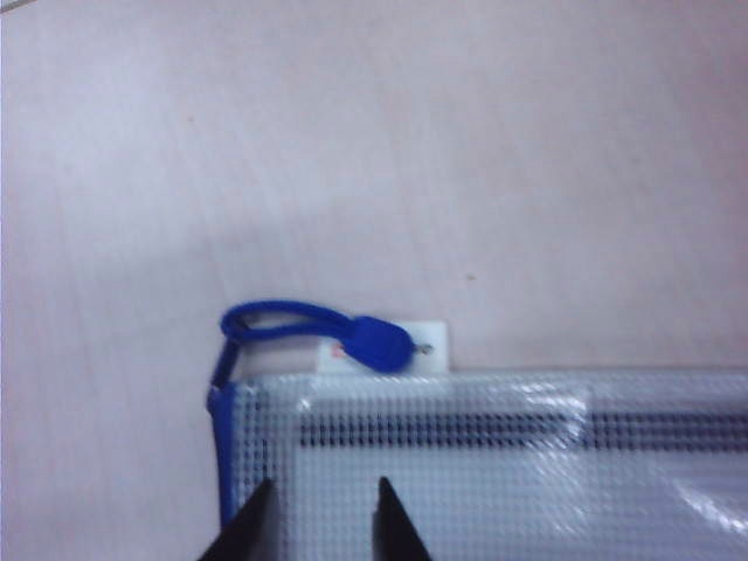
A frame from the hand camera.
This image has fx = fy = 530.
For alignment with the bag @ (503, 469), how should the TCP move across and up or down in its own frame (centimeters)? It's 4.3 cm to the right and 4.4 cm down in the gripper's frame.
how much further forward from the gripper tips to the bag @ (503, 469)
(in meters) About 0.040 m.
